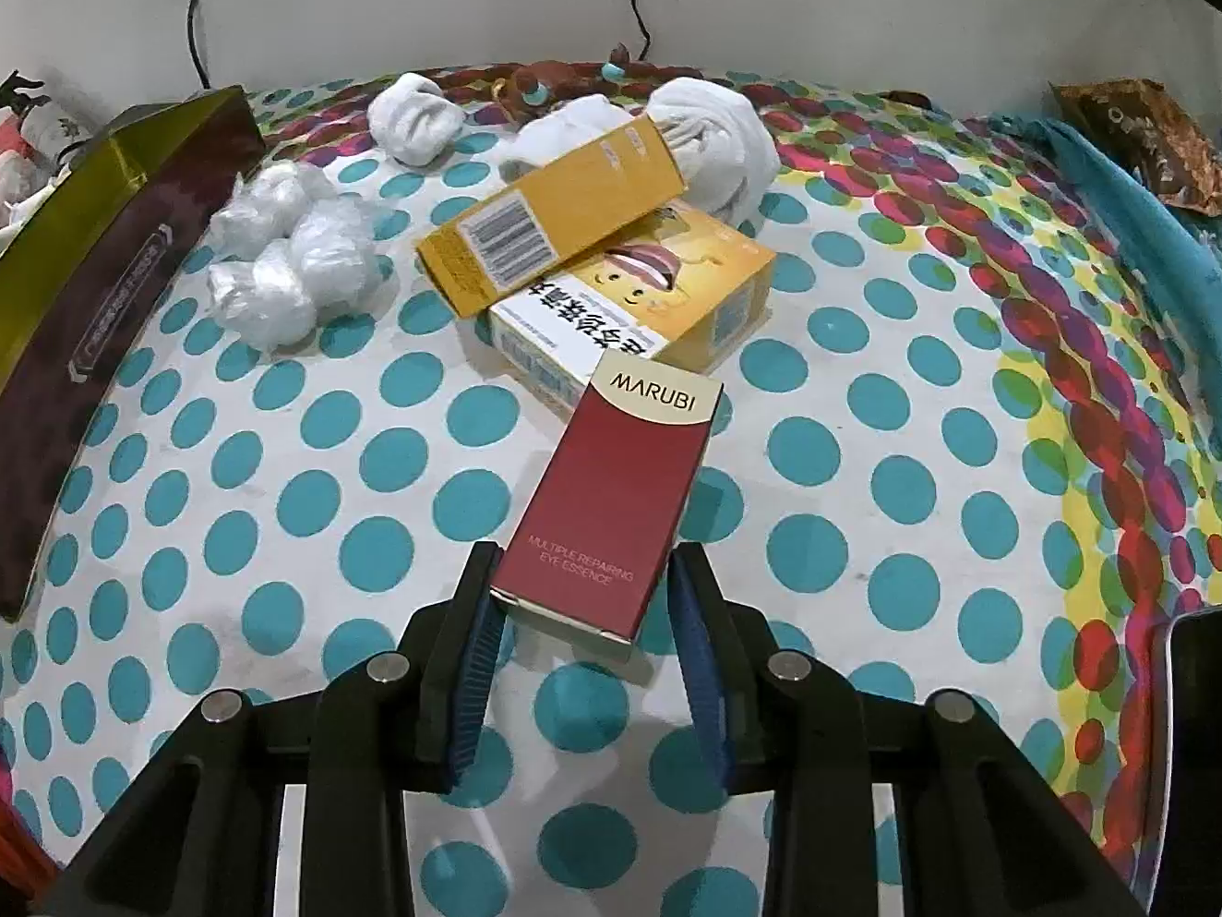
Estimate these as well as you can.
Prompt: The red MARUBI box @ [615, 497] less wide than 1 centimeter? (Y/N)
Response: N.

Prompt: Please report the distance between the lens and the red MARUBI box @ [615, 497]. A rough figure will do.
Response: About 11 centimeters.

